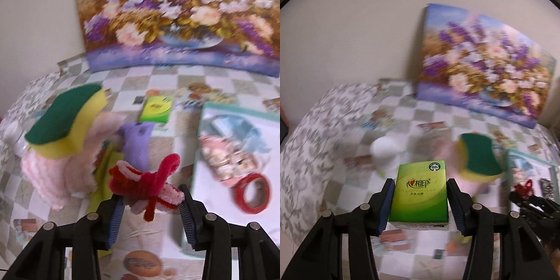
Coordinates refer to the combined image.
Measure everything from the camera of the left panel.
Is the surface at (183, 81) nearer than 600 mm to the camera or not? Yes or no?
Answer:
Yes
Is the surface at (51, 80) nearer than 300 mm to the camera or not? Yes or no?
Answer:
No
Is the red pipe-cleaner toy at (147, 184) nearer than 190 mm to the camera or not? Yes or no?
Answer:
Yes
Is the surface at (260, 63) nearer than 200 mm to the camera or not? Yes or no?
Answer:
No
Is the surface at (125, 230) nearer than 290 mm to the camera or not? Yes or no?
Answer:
Yes
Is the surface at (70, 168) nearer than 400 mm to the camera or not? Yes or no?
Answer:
Yes
